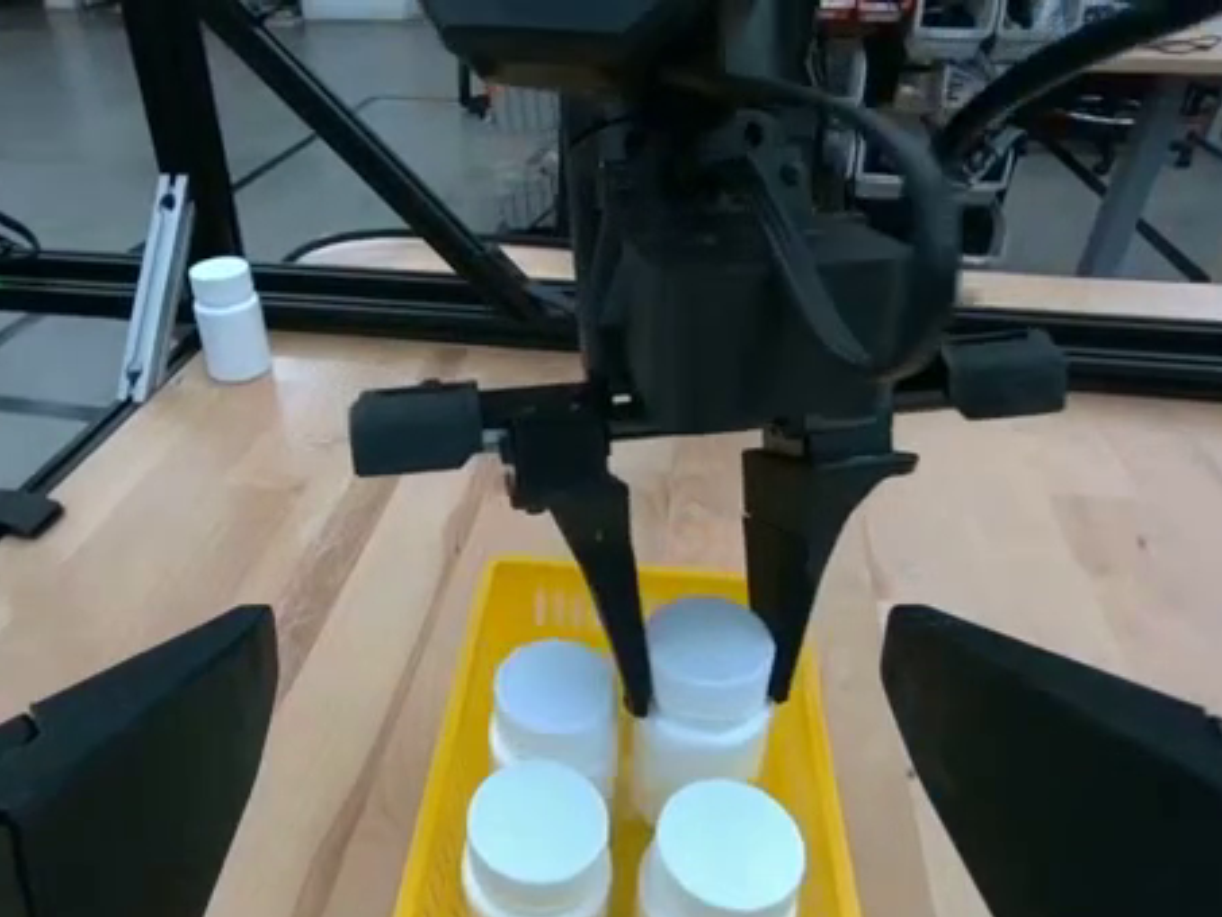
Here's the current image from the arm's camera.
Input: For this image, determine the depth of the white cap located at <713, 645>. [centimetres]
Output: About 24.2 centimeters.
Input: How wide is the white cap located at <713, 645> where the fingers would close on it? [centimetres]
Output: Roughly 3.3 centimeters.
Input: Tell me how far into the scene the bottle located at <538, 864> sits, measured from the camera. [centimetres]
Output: Estimated at 21.0 centimeters.
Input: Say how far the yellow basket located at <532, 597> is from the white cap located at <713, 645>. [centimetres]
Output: They're about 9.0 centimeters apart.
